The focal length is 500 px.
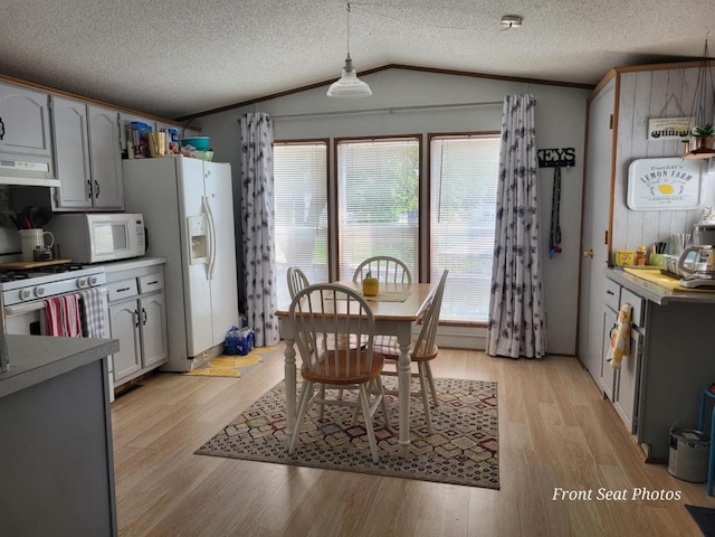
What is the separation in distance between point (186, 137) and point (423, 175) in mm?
2340

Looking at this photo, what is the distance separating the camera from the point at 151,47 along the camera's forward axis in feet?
10.7

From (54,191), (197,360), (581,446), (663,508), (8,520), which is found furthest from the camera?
(197,360)

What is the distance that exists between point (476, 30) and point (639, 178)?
145cm

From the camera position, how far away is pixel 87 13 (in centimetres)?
269

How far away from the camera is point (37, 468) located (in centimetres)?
126

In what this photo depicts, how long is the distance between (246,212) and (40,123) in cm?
192

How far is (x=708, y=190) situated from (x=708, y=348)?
119 centimetres

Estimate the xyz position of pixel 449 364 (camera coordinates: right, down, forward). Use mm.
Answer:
(790, 818, 4305)

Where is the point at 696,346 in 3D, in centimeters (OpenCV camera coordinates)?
(170, 39, 252)

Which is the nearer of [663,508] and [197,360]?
[663,508]

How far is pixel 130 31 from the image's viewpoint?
9.78 ft

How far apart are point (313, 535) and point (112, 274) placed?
2397 millimetres

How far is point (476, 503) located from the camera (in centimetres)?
226

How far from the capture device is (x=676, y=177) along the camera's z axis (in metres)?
3.21

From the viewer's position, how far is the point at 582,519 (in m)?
2.13

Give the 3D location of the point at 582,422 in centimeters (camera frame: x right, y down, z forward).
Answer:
(139, 95, 311)

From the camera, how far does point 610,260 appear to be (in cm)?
338

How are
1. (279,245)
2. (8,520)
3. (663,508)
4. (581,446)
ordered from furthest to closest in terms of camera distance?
(279,245) → (581,446) → (663,508) → (8,520)

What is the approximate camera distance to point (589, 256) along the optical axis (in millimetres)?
3988

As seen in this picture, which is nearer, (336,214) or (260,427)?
(260,427)

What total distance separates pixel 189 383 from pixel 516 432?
242cm

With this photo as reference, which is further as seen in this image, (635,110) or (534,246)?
(534,246)
